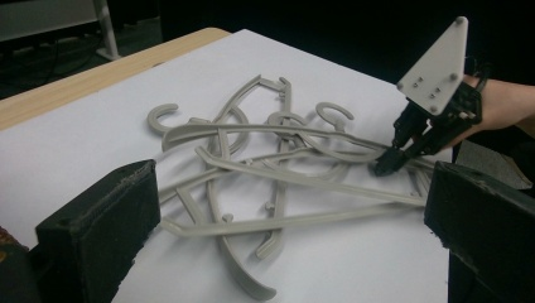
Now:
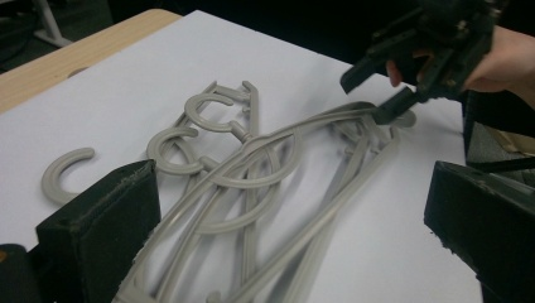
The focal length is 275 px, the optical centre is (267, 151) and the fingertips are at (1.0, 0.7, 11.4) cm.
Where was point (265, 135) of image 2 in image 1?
[295, 113]
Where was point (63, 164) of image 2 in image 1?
[158, 112]
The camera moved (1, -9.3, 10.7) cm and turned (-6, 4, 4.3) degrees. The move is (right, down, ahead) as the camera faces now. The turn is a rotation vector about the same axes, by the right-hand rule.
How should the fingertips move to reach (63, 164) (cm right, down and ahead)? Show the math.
Match in image 1: (158, 112)
Lens distortion: small
With the camera's turn undone = (158, 112) rotated by (6, -4, -4.3) degrees = (129, 90)
Disparity in y = 90 − 164 = -74 px
Pixels from centre = 90 − 151 = -61 px
Depth = (focal length × move down − pixels from centre × move ahead) / disparity = (275 × (-9.3) − (-61) × 10.7) / (-74) = (-2557.5 − (-652.7)) / (-74) = -1904.8 / (-74) = 25.7 cm
Right of the camera ≈ -19.3 cm
Down from the camera ≈ 1.2 cm
Offset = (right, down, depth) − fingertips = (-19.3, 1.2, 25.7) − (1.0, 0.7, 11.4) = (-20.3, 0.5, 14.3) cm
Would closing now pinch that exact spot? no
